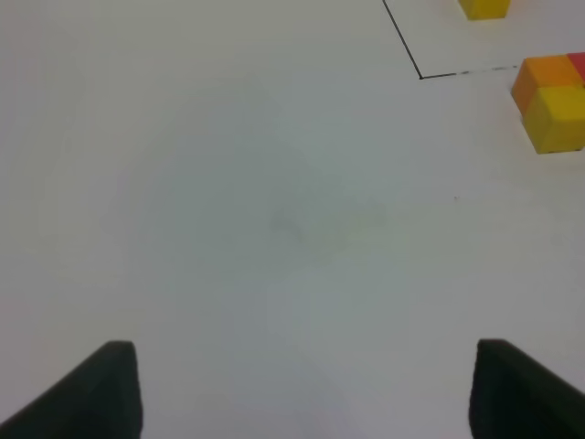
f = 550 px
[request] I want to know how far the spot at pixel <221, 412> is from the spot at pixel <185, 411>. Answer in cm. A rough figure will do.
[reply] 2
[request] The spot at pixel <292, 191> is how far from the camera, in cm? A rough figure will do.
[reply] 45
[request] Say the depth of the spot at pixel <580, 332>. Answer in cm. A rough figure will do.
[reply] 38
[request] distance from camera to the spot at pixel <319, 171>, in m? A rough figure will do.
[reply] 0.47
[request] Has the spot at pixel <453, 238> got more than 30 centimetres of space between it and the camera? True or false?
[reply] True
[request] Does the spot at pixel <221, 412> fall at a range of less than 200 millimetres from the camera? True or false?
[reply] False
